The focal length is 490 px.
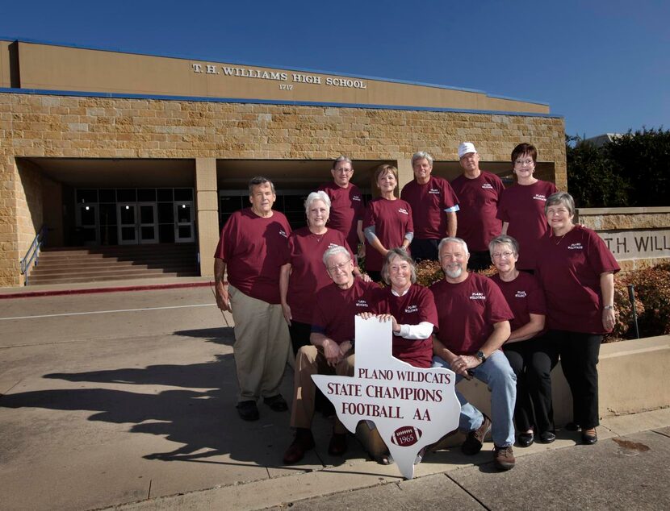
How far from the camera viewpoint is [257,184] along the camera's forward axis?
420 centimetres

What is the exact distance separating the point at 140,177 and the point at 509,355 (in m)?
21.5

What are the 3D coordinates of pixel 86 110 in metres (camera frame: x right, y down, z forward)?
(-8.04, -4.69, 15.89)

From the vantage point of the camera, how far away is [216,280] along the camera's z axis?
14.1ft

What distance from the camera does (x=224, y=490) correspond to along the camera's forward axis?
2.97 metres

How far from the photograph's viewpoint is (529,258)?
180 inches

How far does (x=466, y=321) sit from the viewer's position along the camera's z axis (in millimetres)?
3484

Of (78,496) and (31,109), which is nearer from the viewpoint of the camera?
(78,496)

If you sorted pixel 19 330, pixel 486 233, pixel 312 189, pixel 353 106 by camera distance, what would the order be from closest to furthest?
pixel 486 233, pixel 19 330, pixel 353 106, pixel 312 189

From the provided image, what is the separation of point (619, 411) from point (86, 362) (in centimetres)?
576

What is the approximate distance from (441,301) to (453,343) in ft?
1.04

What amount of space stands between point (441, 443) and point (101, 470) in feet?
7.60

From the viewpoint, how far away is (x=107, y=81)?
2738 cm

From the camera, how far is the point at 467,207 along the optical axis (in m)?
5.38

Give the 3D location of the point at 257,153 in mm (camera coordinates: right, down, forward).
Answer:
(-2738, -3627, 17438)

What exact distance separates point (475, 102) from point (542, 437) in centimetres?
3666

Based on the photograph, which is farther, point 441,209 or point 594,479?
point 441,209

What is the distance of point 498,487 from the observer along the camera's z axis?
9.71ft

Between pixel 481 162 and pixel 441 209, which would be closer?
pixel 441 209

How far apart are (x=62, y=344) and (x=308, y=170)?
15118 millimetres

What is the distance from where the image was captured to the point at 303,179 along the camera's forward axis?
79.2 ft

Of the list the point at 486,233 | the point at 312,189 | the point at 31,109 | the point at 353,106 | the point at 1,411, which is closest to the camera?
the point at 1,411

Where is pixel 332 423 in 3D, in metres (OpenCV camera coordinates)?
(-0.02, 1.36, 3.96)
